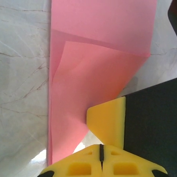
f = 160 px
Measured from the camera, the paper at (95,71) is 11.7 centimeters away.
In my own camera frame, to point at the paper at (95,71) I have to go up.
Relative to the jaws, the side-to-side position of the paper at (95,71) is 0.5 centimeters to the left.
